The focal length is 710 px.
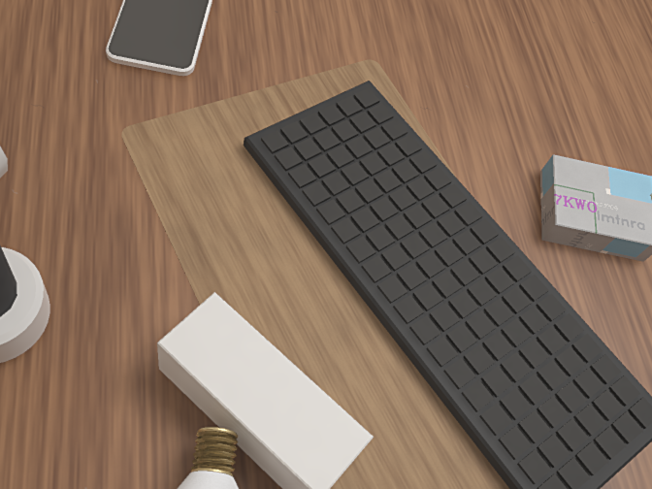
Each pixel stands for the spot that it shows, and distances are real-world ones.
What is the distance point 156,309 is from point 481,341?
0.761ft

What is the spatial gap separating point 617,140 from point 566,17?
155mm

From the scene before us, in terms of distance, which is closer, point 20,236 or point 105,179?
point 20,236

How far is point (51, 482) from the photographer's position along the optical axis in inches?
16.97

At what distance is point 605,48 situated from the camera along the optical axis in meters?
0.718

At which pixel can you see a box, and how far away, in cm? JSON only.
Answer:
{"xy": [599, 209], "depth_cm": 57.9}

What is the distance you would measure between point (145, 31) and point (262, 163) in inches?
6.57

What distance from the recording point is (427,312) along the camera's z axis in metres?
0.518

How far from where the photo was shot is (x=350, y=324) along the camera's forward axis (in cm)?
51.8

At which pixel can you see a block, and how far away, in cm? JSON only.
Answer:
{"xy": [260, 398], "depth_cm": 42.9}

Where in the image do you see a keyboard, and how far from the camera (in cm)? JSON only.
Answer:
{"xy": [459, 296], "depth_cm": 52.6}

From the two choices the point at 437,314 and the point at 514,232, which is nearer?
the point at 437,314

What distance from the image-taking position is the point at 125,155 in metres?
0.556

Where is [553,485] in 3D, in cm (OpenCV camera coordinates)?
(14.8, 15.7, 46.8)

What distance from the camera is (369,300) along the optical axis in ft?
1.704

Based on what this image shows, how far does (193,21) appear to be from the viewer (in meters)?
0.627

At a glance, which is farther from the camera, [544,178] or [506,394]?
[544,178]

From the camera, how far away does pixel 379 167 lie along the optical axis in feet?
1.875

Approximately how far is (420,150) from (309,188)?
0.348ft

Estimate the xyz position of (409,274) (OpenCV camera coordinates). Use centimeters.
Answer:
(6.2, 2.2, 52.8)
